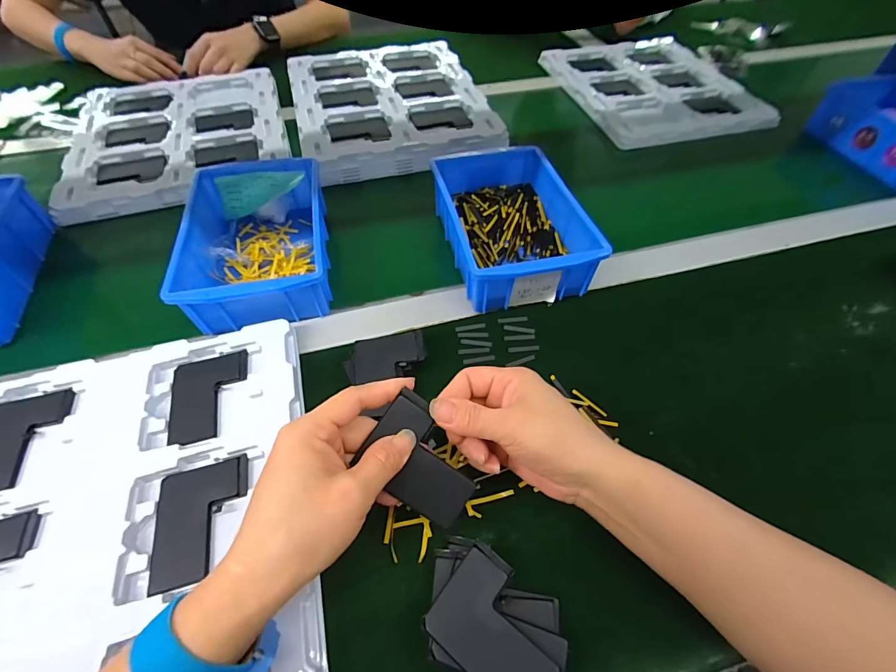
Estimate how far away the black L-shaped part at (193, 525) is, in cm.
28.5
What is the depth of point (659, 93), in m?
0.728
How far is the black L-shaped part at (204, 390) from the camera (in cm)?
34.0
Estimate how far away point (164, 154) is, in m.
0.581
